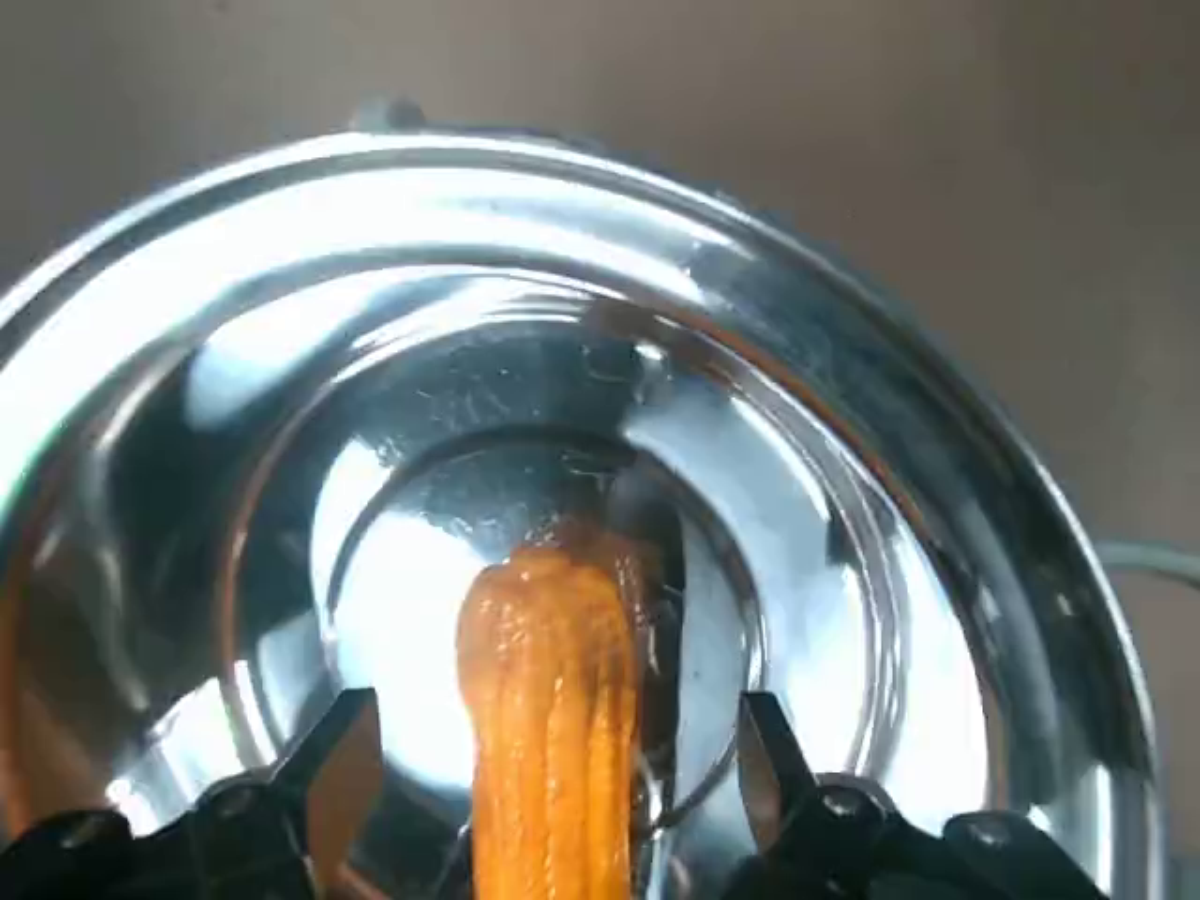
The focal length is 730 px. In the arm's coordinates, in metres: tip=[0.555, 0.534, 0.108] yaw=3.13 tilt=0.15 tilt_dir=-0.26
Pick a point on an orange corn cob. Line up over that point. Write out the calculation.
Orange corn cob: pixel (555, 675)
Going straight down, the gripper lands at: (575, 680)
Error right in the picture ≈ -0.004 m
Error up in the picture ≈ 0.001 m
Picture right, in the arm's axes = (cos(yaw), sin(yaw)) = (cos(3.13), sin(3.13)) = (-1.000, 0.012)
Picture up, in the arm's axes = (-sin(yaw), cos(yaw)) = (-0.012, -1.000)
Move = error right · picture right + error up · picture up = -0.004 · (-1.000, 0.012) + 0.001 · (-0.012, -1.000) = (0.004, -0.001) m
Goal = tip + move = (0.555, 0.534) + (0.004, -0.001) = (0.559, 0.533) m
Length of the move = √(0.004² + (-0.001)²) = 0.004 m
Lined up already (within 0.02 m)? 0.004 < 0.02, so yes
